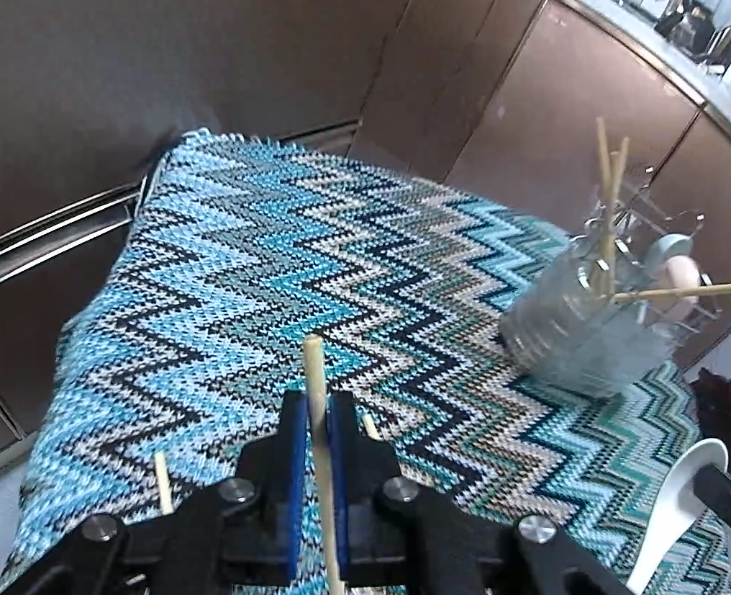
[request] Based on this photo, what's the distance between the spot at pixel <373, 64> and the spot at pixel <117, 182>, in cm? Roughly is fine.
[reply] ~37 cm
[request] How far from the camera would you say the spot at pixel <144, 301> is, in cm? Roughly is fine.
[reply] ~25 cm
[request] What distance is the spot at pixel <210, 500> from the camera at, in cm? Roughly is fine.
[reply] ~7 cm
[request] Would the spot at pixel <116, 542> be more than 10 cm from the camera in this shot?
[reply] Nope
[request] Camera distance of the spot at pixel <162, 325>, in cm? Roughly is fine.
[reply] ~24 cm
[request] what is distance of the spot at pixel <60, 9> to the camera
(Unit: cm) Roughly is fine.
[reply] ~18 cm
